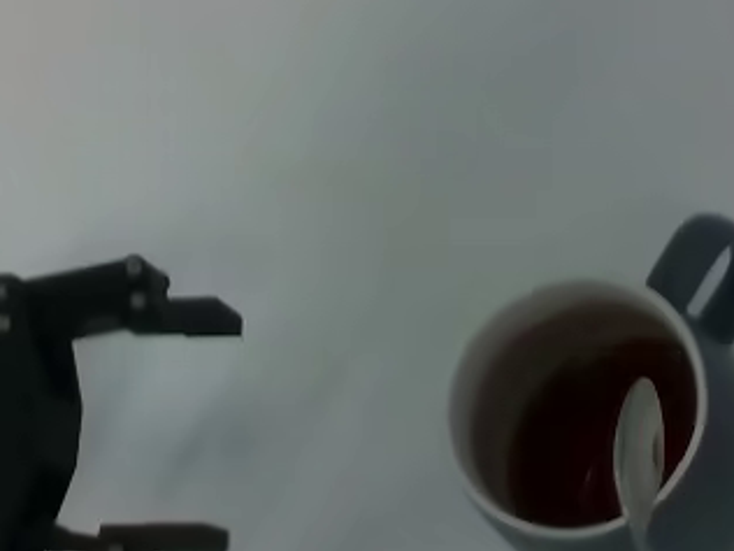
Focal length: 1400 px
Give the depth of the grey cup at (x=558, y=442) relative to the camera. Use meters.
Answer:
0.460m.
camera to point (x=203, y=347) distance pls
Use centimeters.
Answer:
55.7cm.
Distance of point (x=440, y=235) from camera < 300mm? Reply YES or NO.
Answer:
NO.
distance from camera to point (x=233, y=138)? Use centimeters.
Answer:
58.7cm.
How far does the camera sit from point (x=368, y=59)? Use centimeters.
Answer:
57.2cm.
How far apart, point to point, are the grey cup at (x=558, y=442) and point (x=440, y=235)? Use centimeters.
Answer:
10.4cm.
